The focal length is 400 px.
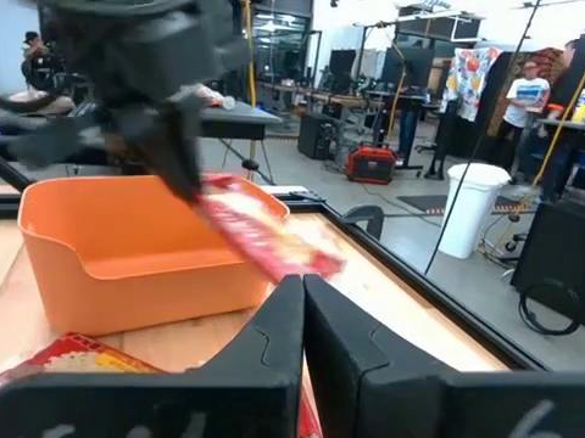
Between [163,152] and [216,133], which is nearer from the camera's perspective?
[163,152]

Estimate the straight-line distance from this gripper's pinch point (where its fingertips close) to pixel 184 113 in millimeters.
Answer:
208

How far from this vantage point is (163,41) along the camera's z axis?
0.704 feet

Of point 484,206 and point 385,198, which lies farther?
point 385,198

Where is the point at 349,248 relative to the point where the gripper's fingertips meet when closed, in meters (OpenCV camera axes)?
(0.091, 0.031, 0.563)

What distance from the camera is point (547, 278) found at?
2.193 m

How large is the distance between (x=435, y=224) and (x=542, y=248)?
1135 millimetres

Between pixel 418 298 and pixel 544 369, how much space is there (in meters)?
0.164

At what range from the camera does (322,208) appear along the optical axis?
819 mm

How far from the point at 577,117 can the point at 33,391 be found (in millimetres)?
3137

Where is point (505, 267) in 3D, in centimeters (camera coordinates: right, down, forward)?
(142.7, 32.5, 273.1)

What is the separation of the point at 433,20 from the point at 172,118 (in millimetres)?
5465

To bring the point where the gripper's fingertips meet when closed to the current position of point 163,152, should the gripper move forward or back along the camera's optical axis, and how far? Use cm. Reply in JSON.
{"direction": "forward", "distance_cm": 17.6}

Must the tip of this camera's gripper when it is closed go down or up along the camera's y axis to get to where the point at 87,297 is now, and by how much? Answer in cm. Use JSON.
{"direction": "down", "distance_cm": 5.6}

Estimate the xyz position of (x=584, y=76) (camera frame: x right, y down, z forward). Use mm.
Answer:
(1721, -847, 2428)

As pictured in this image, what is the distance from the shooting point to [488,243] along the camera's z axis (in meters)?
3.020

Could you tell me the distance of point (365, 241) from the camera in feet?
2.257

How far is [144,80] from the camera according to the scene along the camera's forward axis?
23.3cm

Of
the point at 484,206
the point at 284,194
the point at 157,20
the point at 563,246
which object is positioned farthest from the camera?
the point at 484,206

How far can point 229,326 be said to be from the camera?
0.431 metres

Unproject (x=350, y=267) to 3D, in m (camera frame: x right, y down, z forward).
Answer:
(0.087, 0.074, 0.610)

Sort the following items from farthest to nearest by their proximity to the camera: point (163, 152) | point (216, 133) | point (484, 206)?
point (484, 206), point (216, 133), point (163, 152)

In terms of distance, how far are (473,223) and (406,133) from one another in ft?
6.717

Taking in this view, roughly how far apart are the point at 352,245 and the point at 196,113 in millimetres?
457

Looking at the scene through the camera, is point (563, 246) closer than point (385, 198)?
Yes

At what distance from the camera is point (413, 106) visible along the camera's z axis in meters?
4.342

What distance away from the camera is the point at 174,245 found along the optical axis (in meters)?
0.559
